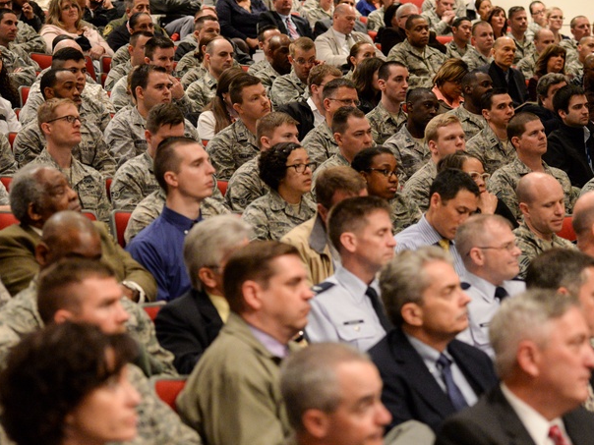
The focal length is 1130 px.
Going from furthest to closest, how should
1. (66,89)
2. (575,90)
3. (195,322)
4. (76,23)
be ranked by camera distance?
1. (76,23)
2. (575,90)
3. (66,89)
4. (195,322)

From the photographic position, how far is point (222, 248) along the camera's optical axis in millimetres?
3106

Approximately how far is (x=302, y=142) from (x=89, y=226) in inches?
121

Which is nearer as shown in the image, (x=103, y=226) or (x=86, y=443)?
(x=86, y=443)

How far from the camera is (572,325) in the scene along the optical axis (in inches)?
90.7

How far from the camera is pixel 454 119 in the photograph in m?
5.73

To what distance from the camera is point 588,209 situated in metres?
4.07

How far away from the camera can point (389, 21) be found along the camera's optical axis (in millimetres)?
10211

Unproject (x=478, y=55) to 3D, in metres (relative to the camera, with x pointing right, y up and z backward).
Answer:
(1.45, 1.34, -9.17)

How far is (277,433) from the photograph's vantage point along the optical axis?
7.59 ft

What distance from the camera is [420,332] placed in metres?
2.76

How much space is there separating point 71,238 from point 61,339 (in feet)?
4.03

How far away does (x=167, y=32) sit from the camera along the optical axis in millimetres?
9476

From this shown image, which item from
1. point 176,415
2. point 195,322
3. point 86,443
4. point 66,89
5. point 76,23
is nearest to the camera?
point 86,443

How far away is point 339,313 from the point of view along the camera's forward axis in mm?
3180

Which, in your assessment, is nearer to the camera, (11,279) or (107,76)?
(11,279)

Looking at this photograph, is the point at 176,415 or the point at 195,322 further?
the point at 195,322

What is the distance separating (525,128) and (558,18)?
19.1 feet

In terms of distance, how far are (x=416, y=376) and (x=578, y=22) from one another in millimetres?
9180

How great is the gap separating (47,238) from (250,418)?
0.99 m

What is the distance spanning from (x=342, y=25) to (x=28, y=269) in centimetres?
556

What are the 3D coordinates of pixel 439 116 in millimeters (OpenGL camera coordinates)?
(711, 531, -5716)

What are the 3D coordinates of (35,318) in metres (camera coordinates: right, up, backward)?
(-0.65, -0.24, -2.79)
